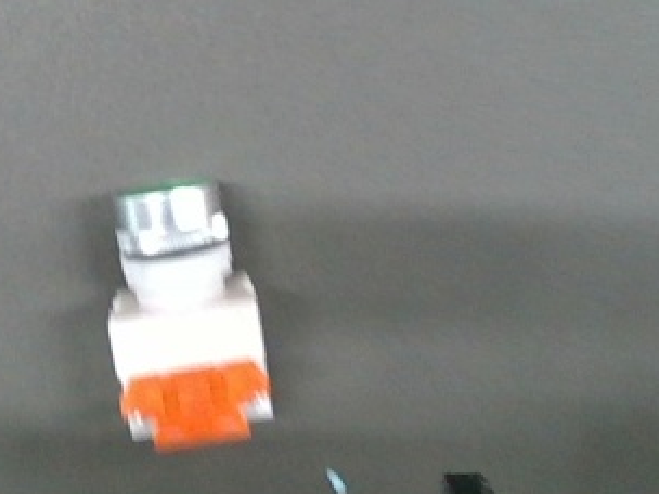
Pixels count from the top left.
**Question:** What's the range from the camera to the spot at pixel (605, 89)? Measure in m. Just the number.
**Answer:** 0.236

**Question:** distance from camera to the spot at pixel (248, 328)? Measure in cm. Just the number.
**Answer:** 20.5

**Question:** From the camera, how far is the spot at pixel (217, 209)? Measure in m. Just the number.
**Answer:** 0.211

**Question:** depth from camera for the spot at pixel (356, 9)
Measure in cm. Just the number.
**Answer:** 21.9

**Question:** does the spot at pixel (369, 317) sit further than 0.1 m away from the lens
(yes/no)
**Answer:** yes

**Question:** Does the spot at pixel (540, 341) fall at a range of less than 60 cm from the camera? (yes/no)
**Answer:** yes

